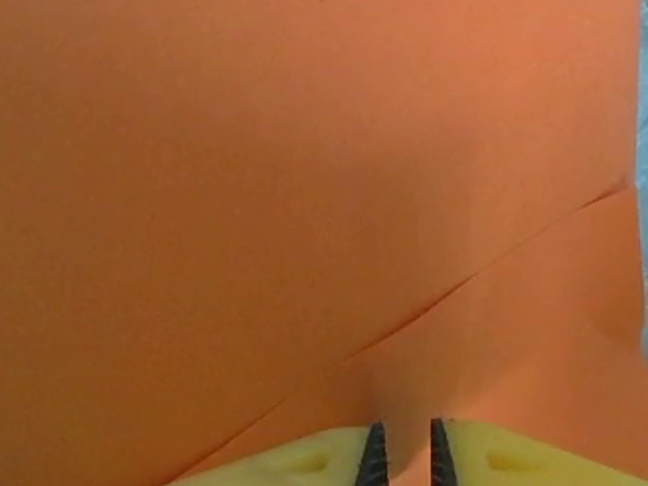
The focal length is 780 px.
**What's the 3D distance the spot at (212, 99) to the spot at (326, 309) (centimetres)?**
Around 2.7 centimetres.

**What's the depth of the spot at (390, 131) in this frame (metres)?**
Somewhere near 0.082 metres.

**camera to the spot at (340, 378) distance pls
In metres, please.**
I'd estimate 0.089 metres.

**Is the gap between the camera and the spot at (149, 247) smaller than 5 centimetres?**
no

